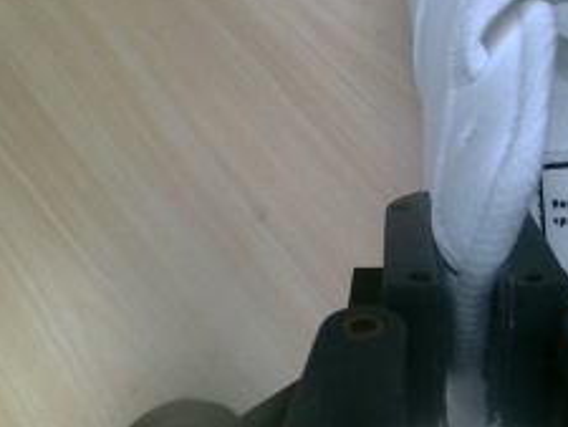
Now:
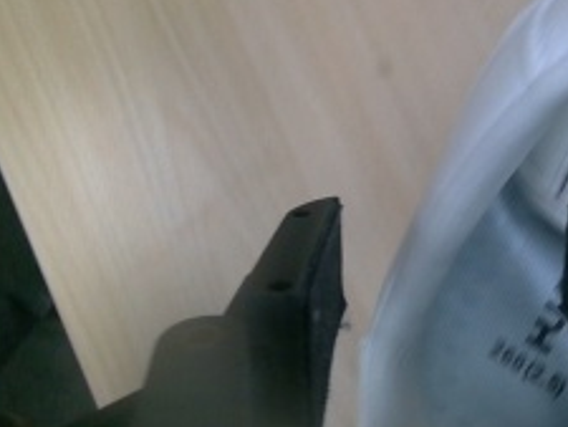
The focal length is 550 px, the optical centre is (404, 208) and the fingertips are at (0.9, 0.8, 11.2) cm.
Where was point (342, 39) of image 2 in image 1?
[218, 199]
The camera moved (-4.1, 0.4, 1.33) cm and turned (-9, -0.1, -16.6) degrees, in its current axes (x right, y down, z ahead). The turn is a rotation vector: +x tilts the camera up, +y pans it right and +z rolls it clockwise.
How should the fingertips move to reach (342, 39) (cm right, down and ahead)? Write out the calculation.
In image 1: (218, 199)
Lens distortion: small
Without the rotation = (218, 199) rotated by (9, 0.1, 16.6) degrees = (238, 59)
Parallax in x = 238 - 342 = -104 px
Pixels from centre = 238 - 404 = -166 px
Depth = (focal length * move right - pixels from centre * move ahead) / parallax = (550 * (-4.1) - (-166) * 1.33) / (-104) = (-2255 - (-220.78)) / (-104) = -2034.22 / (-104) = 19.6 cm
Right of the camera = (x - centre x) * depth / focal length = (342 - 404) * 19.6 / 550 = -2.2 cm
Down from the camera = (y - centre y) * depth / focal length = (39 - 208) * 19.6 / 550 = -6.0 cm
From the fingertips = (right, down, depth) - fingertips = (-2.2, -6.0, 19.6) - (0.9, 0.8, 11.2) = (-3.1, -6.8, 8.4) cm
Between the fingers? no
